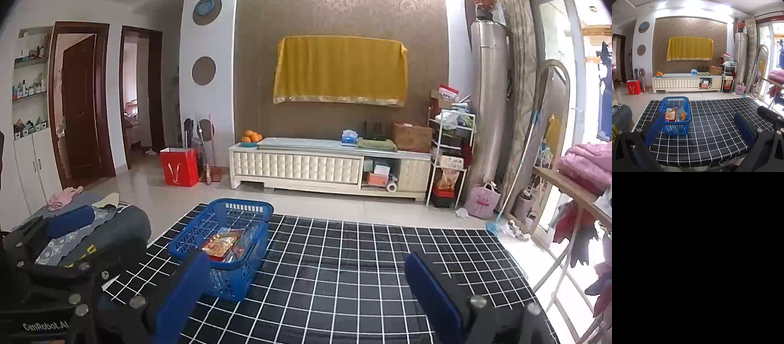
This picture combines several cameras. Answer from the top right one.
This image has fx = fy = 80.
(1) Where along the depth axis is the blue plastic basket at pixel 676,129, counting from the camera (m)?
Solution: Around 0.36 m.
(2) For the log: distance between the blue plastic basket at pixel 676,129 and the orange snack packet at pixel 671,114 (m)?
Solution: Around 0.14 m.
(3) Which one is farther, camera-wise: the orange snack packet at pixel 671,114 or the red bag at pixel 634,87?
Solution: The red bag.
